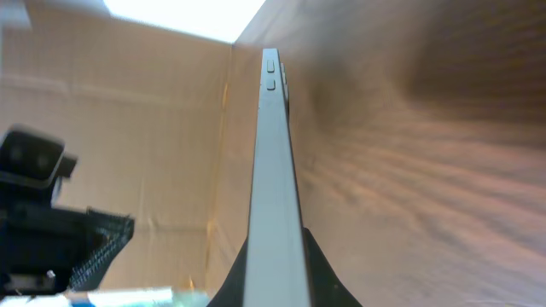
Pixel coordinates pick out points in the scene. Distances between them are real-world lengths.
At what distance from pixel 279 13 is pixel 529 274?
487 mm

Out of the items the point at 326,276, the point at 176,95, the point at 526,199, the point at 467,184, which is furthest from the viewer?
the point at 176,95

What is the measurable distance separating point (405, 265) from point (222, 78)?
776 millimetres

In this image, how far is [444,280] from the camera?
16.4 cm

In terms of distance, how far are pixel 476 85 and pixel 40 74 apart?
92.0 centimetres

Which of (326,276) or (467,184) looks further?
(467,184)

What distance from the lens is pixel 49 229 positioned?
0.23 metres

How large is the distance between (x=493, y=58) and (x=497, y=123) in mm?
37

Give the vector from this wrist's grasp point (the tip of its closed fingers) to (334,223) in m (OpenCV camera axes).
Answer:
(0.064, 0.036, 0.179)

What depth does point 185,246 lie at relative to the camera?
2.837ft

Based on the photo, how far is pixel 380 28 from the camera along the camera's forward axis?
0.780ft

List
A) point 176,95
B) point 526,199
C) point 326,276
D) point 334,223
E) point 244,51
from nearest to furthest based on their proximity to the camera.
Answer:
point 326,276 → point 526,199 → point 334,223 → point 244,51 → point 176,95

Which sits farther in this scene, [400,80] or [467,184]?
[400,80]

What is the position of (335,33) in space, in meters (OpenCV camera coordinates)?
(0.072, -0.131, 0.306)

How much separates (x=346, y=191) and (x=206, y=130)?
662 millimetres

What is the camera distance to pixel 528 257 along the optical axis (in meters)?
0.13

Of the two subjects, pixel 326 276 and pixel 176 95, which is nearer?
pixel 326 276

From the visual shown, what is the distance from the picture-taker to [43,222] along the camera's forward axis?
224 millimetres

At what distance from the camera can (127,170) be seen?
793 mm

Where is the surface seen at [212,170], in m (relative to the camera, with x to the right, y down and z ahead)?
(-0.181, 0.056, 0.872)

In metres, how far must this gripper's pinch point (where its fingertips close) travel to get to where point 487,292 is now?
0.13

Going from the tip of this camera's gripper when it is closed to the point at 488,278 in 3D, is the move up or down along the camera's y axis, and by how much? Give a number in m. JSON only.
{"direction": "down", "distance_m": 0.031}

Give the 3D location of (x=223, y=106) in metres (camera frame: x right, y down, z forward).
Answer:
(-0.148, -0.144, 0.866)

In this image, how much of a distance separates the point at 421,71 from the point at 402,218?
106 millimetres

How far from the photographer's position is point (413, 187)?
192 mm

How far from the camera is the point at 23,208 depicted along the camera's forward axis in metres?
0.22

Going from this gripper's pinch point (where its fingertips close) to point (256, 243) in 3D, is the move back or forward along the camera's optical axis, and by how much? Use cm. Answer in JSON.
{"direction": "back", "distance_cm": 2.9}
